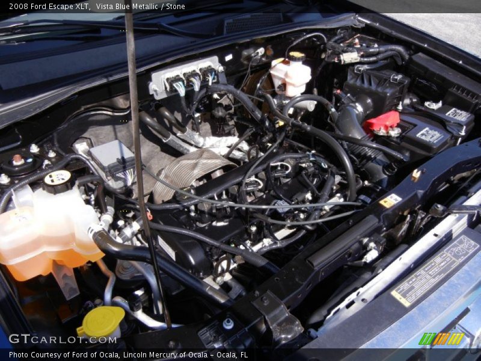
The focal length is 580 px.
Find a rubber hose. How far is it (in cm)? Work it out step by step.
Position in the image: (163, 265)
Endpoints: (88, 231), (232, 301)
Apparent size = √((232 - 88)² + (301 - 231)²) = 160 px
Actual size ≈ 33.1 cm
Distance = focal length × actual size / apparent size = 580 × 33.1 / 160 = 120.0 cm
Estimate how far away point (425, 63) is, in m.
1.744
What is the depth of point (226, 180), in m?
1.436
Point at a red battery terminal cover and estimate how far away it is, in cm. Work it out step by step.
Position in the image: (382, 123)
Endpoints: (364, 129), (398, 117)
Apparent size = √((398 - 364)² + (129 - 117)²) = 36 px
Actual size ≈ 10.2 cm
Distance = focal length × actual size / apparent size = 580 × 10.2 / 36 = 164.3 cm
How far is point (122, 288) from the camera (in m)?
1.320
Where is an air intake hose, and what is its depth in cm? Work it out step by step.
Position in the image: (357, 132)
Endpoints: (349, 103), (377, 181)
Apparent size = √((377 - 349)² + (181 - 103)²) = 83 px
Actual size ≈ 22.9 cm
Distance = focal length × actual size / apparent size = 580 × 22.9 / 83 = 160.0 cm
